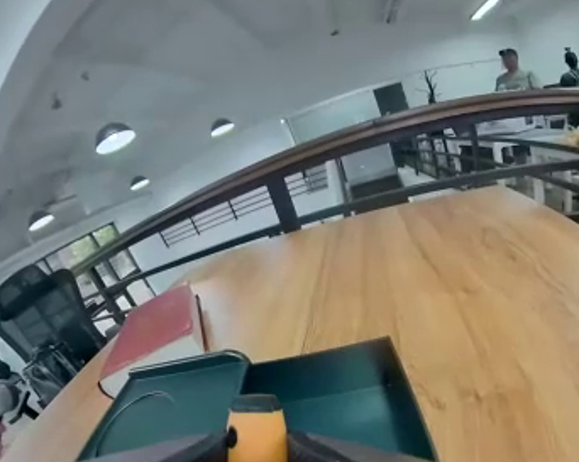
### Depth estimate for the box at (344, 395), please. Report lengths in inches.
7.5 inches

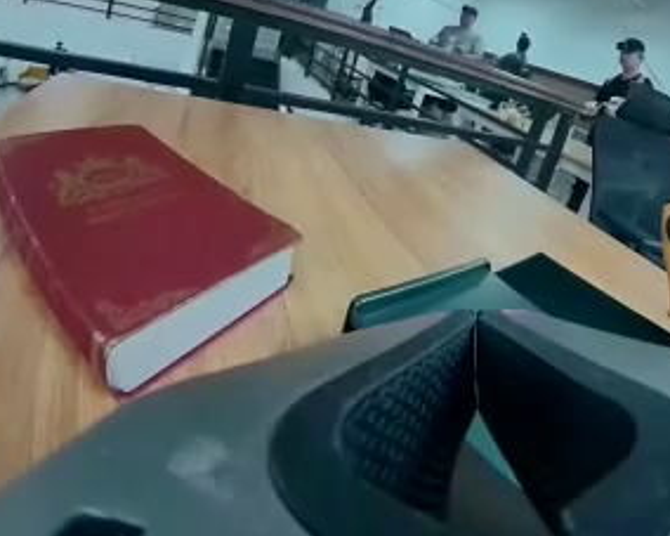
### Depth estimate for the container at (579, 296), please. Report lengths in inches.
13.0 inches

